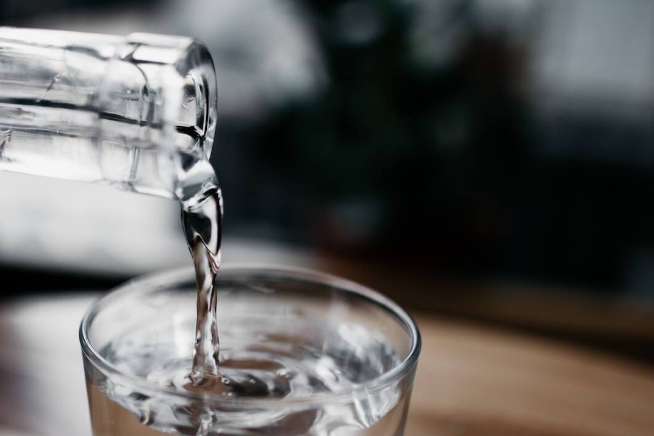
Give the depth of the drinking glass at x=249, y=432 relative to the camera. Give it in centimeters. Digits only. 30.0
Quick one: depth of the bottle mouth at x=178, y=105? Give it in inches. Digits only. 11.9
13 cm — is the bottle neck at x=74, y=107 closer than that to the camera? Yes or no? no
